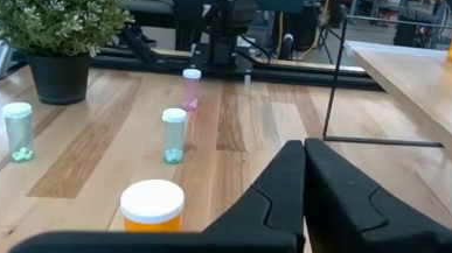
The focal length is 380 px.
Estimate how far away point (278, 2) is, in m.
1.139
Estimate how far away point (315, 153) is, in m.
0.093
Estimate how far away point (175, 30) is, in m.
1.113
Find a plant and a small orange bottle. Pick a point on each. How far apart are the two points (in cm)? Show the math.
Plant: at (54, 13), depth ≈ 47.5 cm
Small orange bottle: at (152, 199), depth ≈ 27.3 cm
Difference in the image plane ≈ 25.9 cm
Depth difference = 47.5 − 27.3 = 20.2 cm
Total distance = √(difference in the image plane² + depth difference²) = √(25.9² + 20.2²) = 32.8 cm
